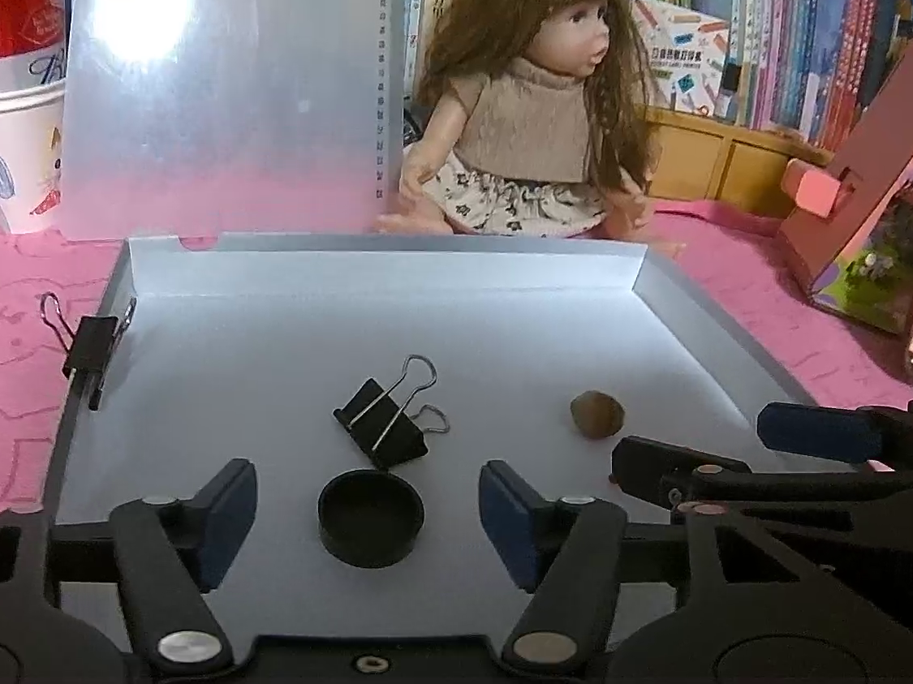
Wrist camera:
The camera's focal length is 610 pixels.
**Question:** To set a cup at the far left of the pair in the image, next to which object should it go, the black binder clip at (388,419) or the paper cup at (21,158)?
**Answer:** the paper cup

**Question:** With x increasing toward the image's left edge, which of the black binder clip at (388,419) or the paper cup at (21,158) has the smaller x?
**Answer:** the black binder clip

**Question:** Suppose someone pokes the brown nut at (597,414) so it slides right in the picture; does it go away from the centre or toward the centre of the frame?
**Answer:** away from the centre

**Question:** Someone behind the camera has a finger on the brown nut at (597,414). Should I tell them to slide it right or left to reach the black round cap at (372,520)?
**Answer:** left

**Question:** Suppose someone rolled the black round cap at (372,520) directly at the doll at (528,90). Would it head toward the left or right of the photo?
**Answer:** right

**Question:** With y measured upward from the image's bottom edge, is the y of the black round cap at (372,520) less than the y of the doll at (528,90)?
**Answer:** yes

